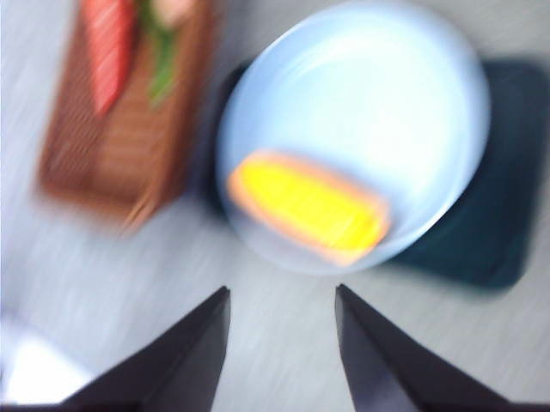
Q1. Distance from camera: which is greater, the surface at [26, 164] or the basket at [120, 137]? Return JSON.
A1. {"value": "surface at [26, 164]"}

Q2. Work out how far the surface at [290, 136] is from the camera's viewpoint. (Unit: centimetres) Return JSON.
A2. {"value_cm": 33.4}

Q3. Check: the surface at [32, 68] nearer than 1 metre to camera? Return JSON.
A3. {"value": true}

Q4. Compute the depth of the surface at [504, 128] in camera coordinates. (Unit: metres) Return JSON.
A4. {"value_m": 0.256}

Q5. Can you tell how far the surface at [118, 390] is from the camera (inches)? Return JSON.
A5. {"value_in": 2.7}

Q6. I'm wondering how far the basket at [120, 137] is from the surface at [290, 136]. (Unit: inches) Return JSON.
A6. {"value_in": 8.6}

